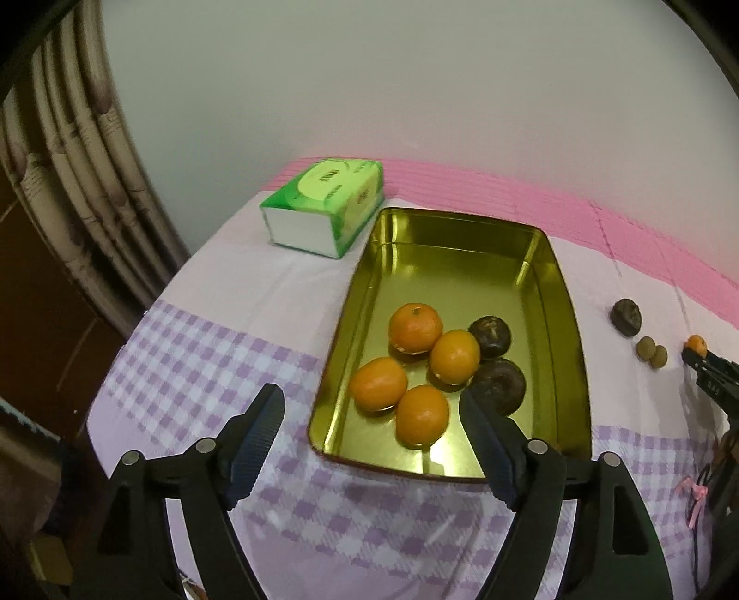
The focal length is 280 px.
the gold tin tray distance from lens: 11.1 inches
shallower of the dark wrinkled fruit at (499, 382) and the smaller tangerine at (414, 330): the dark wrinkled fruit
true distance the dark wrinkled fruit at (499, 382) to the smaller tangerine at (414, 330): 2.8 inches
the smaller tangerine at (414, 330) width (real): 1.6 inches
